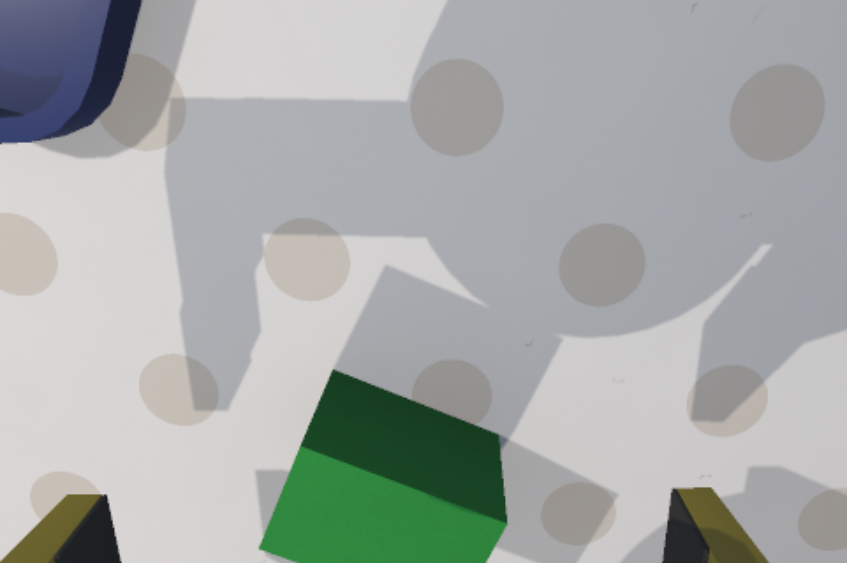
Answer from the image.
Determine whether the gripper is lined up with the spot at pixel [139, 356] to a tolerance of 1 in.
No.
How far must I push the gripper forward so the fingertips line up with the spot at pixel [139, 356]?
1.4 in.
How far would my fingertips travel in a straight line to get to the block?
0.5 in.
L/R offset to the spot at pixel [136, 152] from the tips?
2.0 in to the left.
